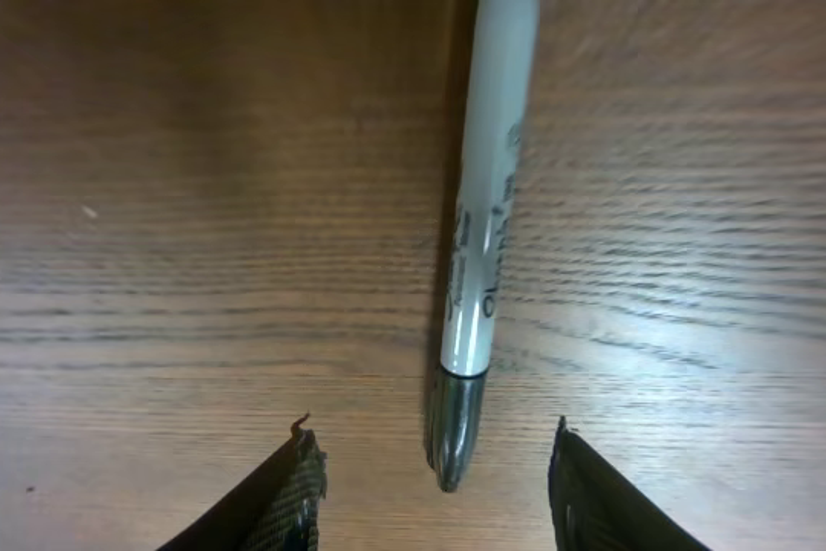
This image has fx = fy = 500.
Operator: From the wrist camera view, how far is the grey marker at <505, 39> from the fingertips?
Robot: Around 7.9 cm to the grey marker at <505, 39>.
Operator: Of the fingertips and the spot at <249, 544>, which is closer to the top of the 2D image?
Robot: The fingertips are closer to the top edge than the spot at <249, 544>.
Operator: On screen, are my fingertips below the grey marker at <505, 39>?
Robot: Yes.
